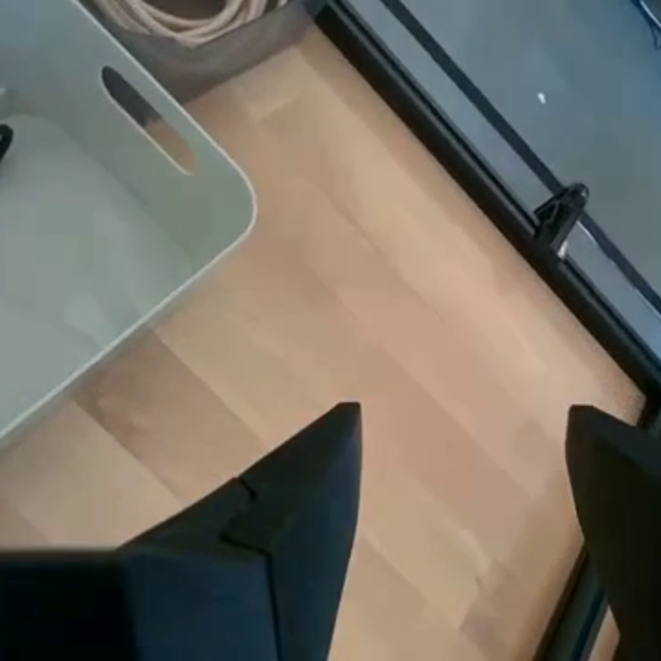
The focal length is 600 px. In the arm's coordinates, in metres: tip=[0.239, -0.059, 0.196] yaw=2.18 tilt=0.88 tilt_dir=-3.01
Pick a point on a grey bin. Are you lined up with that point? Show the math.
Grey bin: pixel (33, 276)
Spot straight below the gripper: (214, 519)
Error right in the picture: about -0.097 m
Error up in the picture: about 0.103 m
Picture right, in the arm's axes = (cos(yaw), sin(yaw)) = (cos(2.18), sin(2.18)) = (-0.572, 0.820)
Picture up, in the arm's axes = (-sin(yaw), cos(yaw)) = (-0.820, -0.572)
Move = error right * picture right + error up * picture up = -0.097 * (-0.572, 0.820) + 0.103 * (-0.820, -0.572) = (-0.029, -0.138) m
New position = tip + move = (0.239, -0.059) + (-0.029, -0.138) = (0.210, -0.197) m
Length of the move = sqrt((-0.029)^2 + (-0.138)^2) = 0.141 m
Lined up (within 0.02 m)? 0.141 >= 0.02, so no
